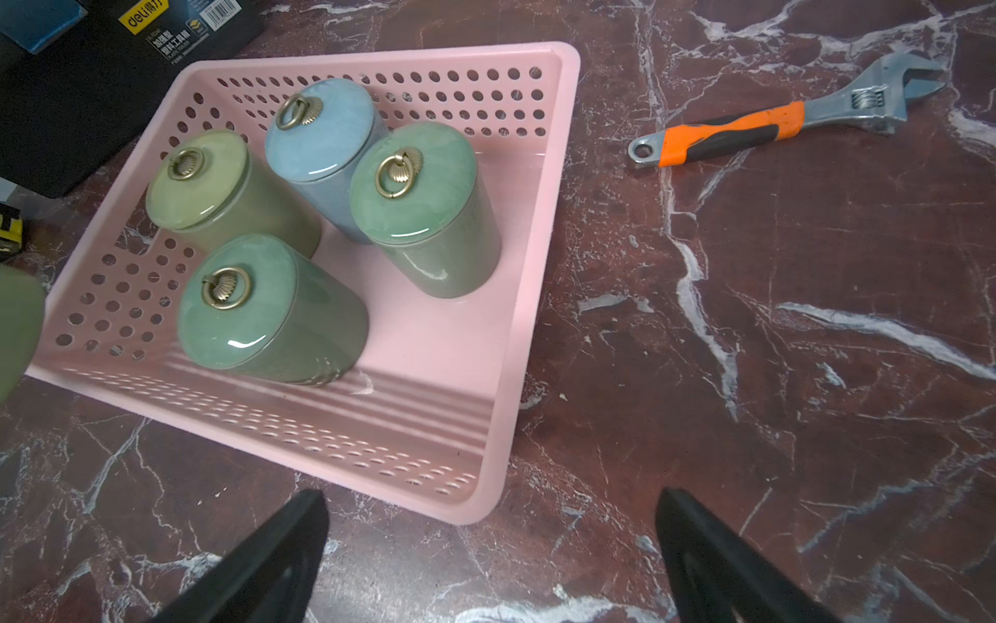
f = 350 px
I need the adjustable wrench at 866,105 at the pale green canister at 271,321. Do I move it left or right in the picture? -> left
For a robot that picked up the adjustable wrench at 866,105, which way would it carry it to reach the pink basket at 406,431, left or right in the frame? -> left
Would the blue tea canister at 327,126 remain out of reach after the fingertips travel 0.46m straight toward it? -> no
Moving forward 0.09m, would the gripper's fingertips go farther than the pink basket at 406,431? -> no
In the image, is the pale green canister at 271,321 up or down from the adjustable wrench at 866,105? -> down
